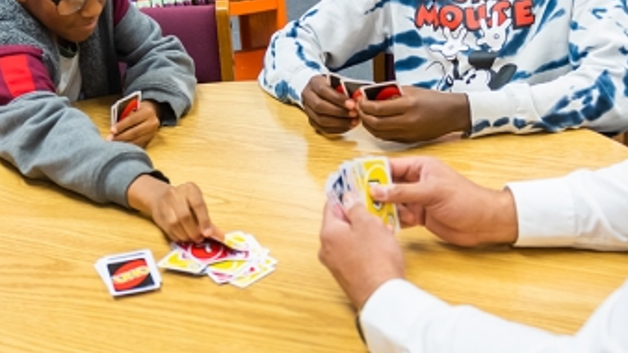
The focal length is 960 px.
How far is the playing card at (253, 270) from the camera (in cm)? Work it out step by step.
Edge pixels: (233, 285), (275, 258)
Actual span: about 7.0 cm
Span in the image = sqrt((275 - 233)^2 + (285 - 258)^2) = 50 px
Distance = focal length * actual span / span in the image = 960 * 7.0 / 50 = 134.4 cm
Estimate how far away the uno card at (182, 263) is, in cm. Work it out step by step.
Edge pixels: (157, 260), (206, 269)
Actual span: about 7.2 cm
Span in the image = sqrt((206 - 157)^2 + (269 - 260)^2) = 50 px
Distance = focal length * actual span / span in the image = 960 * 7.2 / 50 = 138.2 cm
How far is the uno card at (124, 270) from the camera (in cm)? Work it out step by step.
Edge pixels: (100, 277), (158, 267)
Actual span: about 8.2 cm
Span in the image = sqrt((158 - 100)^2 + (277 - 267)^2) = 59 px
Distance = focal length * actual span / span in the image = 960 * 8.2 / 59 = 133.4 cm
